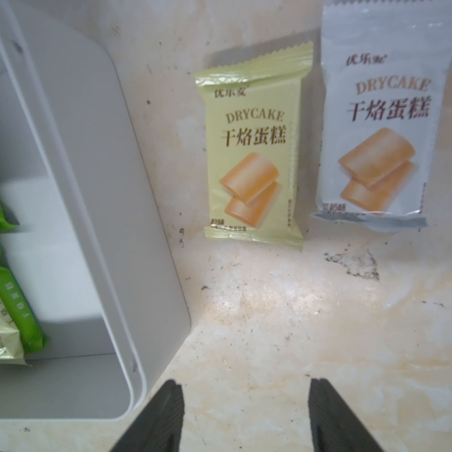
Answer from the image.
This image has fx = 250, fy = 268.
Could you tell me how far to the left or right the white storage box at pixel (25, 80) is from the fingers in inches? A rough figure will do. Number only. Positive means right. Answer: -3
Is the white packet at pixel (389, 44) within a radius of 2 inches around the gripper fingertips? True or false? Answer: False
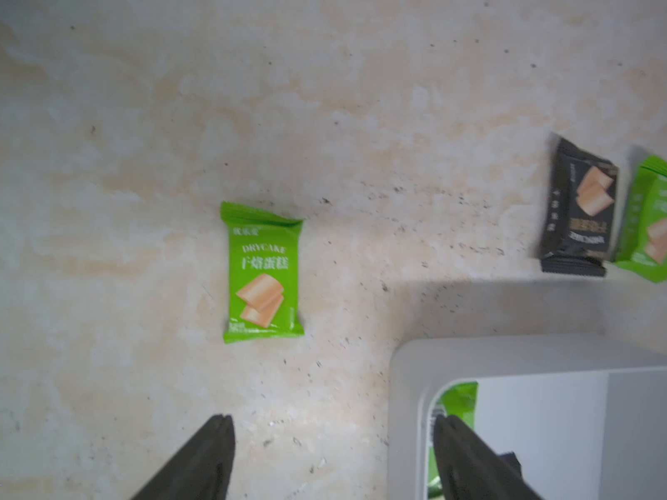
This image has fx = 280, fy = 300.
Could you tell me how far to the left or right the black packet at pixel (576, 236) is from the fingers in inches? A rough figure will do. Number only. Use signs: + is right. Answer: +7
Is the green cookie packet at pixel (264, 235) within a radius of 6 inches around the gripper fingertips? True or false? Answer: True
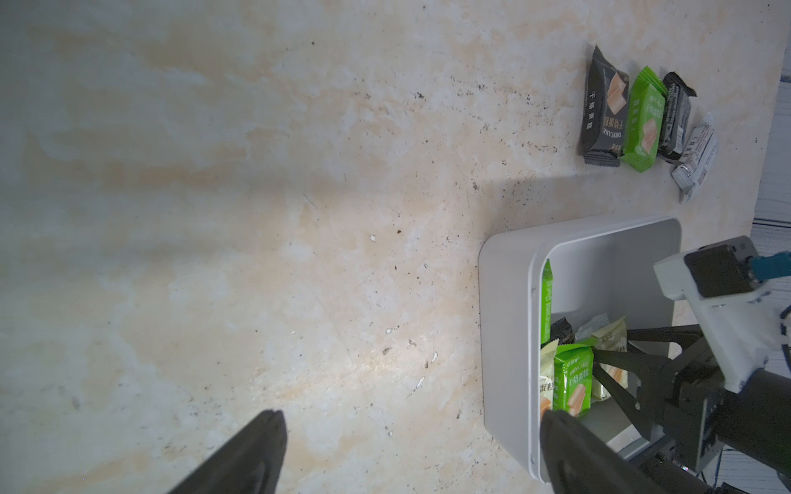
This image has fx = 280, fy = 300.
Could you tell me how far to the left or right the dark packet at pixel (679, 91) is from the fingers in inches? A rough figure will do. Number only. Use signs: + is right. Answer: +12
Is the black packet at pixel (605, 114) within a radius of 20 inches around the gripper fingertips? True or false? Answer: True
